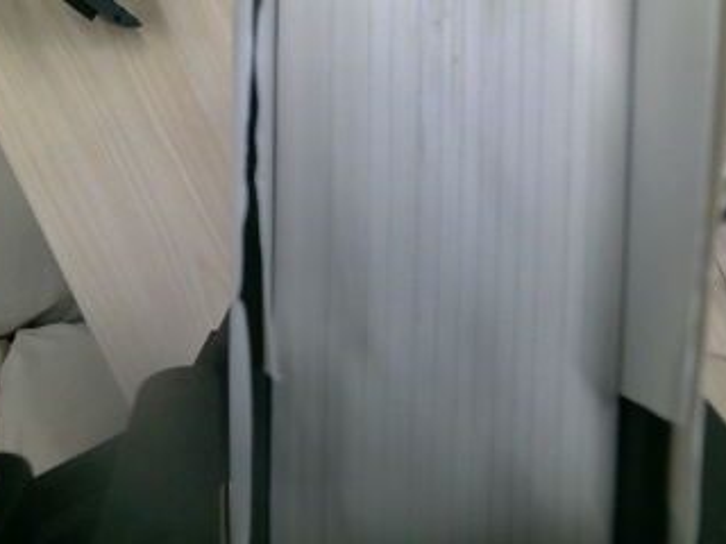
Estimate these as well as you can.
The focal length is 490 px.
From the camera, the spot at column 19, row 239 is more distant than the spot at column 207, row 443 by 11.4 in.
The estimated depth of the spot at column 116, row 209 from the camera is 10.2 in.
Going straight from the spot at column 207, row 443 to the spot at column 116, row 209 covers 9.3 in.
The estimated depth of the spot at column 724, row 409 from the camera is 10.6 in.
